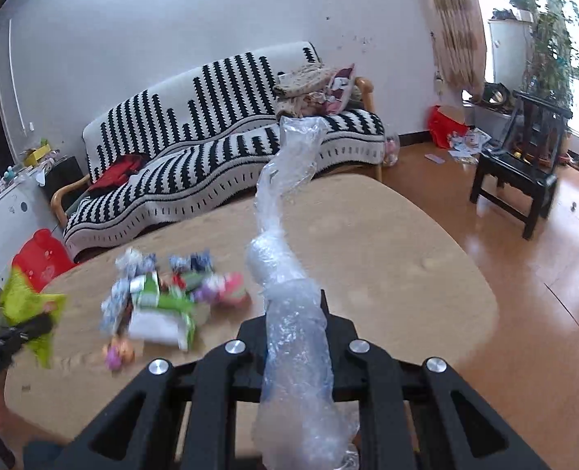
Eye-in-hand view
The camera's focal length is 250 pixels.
Question: Find the table. Give the pixel, then the depth in millimeters.
Answer: (397,257), 355 mm

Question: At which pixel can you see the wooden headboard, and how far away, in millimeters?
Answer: There isn't a wooden headboard in this view.

Question: What depth would a depth sensor at the camera report for the spot at pixel (491,157)? Roughly is fine. Answer in a sentence.
Answer: It's roughly 927 mm from the lens.

